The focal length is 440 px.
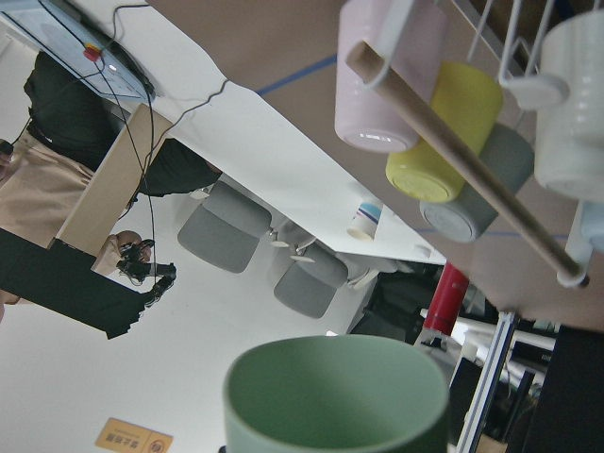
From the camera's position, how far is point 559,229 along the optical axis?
2.028 feet

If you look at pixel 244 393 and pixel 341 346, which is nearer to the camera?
pixel 244 393

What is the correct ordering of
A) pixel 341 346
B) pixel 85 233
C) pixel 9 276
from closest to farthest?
1. pixel 341 346
2. pixel 9 276
3. pixel 85 233

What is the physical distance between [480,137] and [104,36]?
821 millimetres

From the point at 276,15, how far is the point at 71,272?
0.86 m

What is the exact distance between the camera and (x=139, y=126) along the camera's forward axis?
1.12m

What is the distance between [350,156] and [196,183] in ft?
2.93

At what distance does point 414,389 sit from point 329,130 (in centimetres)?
51.7

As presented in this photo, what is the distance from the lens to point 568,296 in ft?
2.67

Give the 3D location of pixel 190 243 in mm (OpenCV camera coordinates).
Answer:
(-625, 82, 2442)

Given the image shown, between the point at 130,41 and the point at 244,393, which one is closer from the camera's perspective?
the point at 244,393

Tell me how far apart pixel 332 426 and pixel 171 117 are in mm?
1090

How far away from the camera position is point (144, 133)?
44.59 inches

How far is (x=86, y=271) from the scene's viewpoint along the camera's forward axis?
1.07m

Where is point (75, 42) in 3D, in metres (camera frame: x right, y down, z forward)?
(-0.455, -0.374, 0.878)

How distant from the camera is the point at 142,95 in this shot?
3.334 feet

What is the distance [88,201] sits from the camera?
3.552 ft

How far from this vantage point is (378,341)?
18.6 cm

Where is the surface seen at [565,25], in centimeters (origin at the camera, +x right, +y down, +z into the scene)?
(14.8, -11.5, 24.6)

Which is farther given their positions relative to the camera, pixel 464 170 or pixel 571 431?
pixel 571 431

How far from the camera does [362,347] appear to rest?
7.42 inches

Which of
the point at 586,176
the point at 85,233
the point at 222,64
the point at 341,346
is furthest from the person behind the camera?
the point at 85,233

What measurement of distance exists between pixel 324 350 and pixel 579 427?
98.6 cm
